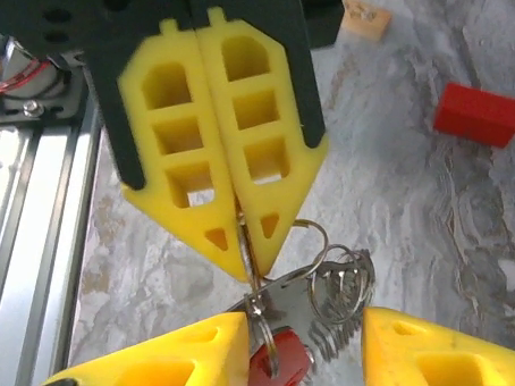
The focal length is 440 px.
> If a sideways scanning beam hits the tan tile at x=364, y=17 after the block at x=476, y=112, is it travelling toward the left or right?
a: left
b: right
a
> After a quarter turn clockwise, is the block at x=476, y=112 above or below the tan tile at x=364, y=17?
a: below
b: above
a
